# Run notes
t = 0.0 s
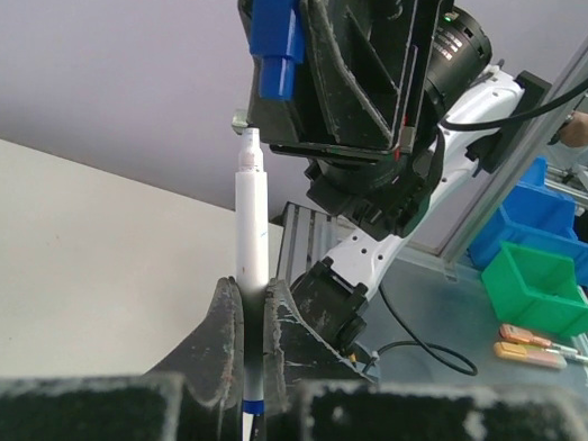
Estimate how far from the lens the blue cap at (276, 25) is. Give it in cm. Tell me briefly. Estimated at 12.5cm.
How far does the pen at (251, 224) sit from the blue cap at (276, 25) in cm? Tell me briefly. 5.3cm or so.
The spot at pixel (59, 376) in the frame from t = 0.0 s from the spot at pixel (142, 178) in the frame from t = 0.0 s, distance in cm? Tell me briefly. Roughly 42.7cm in a straight line.
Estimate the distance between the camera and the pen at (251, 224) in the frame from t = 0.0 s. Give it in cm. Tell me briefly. Approximately 13.6cm.
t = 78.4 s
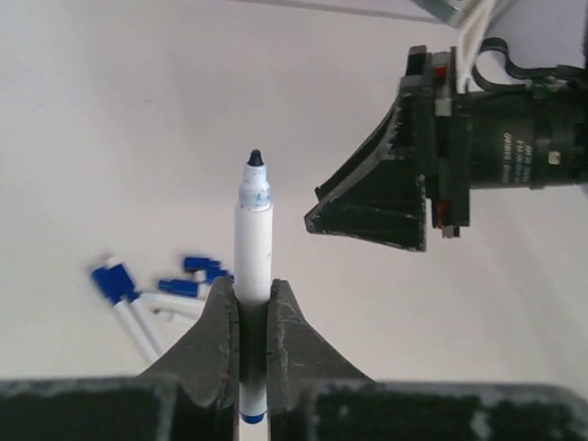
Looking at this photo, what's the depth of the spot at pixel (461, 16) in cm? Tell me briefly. Approximately 23.8cm.
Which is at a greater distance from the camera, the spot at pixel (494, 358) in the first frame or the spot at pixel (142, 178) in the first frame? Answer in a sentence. It would be the spot at pixel (142, 178) in the first frame.
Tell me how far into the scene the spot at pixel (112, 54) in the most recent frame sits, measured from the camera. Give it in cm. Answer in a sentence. That's 51.6cm.
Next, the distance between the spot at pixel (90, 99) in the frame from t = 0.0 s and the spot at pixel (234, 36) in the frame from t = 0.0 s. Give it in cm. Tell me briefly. Just about 26.2cm.
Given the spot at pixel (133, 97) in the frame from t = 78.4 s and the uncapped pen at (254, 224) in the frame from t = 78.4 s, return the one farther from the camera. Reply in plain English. The spot at pixel (133, 97) in the frame from t = 78.4 s, I'd say.
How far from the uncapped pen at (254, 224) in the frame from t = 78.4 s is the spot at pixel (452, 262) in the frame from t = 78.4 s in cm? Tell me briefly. Approximately 51.0cm.
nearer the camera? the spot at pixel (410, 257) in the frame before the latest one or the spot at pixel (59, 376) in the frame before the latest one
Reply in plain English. the spot at pixel (59, 376) in the frame before the latest one
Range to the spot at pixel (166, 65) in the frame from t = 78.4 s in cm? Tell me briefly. About 54.0cm.
